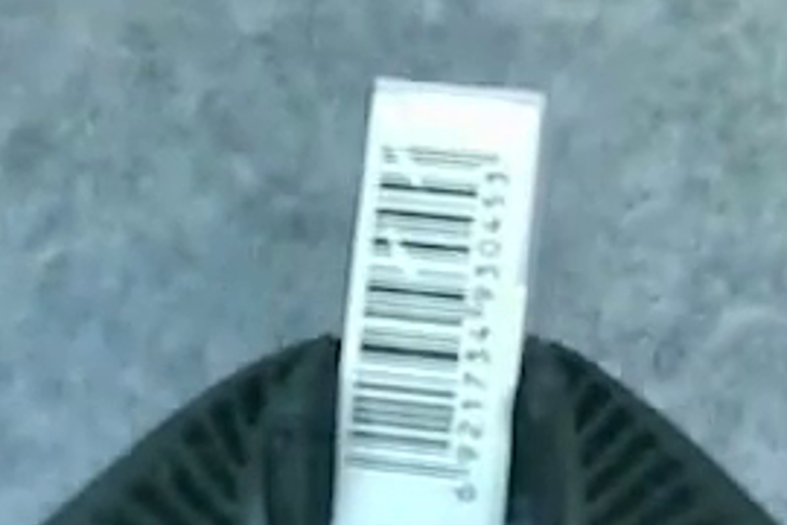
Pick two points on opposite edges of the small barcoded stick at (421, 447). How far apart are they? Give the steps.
Actual size: about 1.6 cm
Edges: (336, 440), (507, 455)
Apparent size = sqrt((507 - 336)^2 + (455 - 440)^2) = 172 px
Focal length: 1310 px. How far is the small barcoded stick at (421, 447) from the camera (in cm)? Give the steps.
Depth = focal length * actual size / apparent size = 1310 * 1.6 / 172 = 12.2 cm
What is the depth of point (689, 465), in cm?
11.1
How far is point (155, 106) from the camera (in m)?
0.165
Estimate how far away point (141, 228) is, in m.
0.162
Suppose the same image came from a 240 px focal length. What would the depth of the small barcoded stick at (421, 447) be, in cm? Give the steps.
Depth = focal length * actual size / apparent size = 240 * 1.6 / 172 = 2.2 cm
